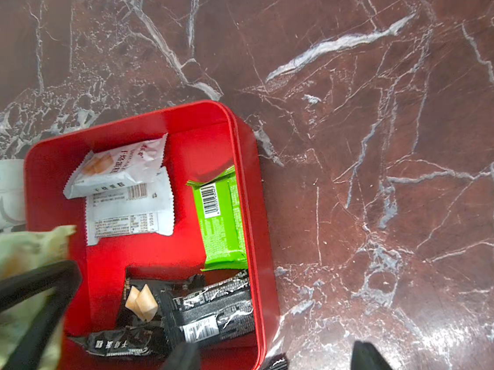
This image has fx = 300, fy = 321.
If one arm comes in from the left edge of the photo and another from the right, which arm is nearer to the white packet at x=124, y=166, left or right? Format: JSON
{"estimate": "left"}
Seen from the camera, does reaching the green packet at x=215, y=195 from its left put the hand between the white packet at x=124, y=166 and the green packet at x=215, y=195? Format: JSON
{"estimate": "yes"}
